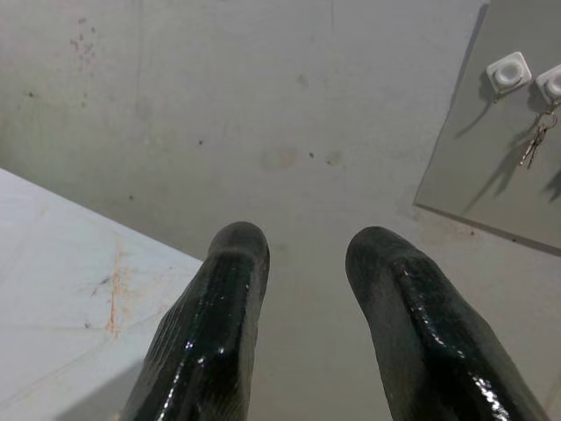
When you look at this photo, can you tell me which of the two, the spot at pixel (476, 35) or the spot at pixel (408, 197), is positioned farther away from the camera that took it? spot at pixel (408, 197)
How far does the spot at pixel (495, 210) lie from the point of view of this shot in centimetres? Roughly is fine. 50
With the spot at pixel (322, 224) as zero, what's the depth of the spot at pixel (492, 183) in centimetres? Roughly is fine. -14
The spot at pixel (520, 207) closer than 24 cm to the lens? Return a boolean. False
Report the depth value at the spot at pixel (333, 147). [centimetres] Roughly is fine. 59
